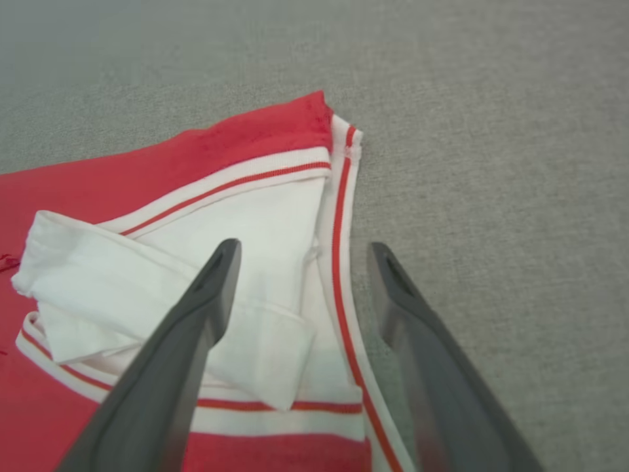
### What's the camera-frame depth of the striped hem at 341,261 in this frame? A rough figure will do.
14 cm

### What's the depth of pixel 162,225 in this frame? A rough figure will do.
16 cm

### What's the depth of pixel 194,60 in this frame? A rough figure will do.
21 cm

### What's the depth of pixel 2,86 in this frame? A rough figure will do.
27 cm

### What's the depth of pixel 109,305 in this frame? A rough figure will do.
13 cm

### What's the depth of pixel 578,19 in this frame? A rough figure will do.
17 cm

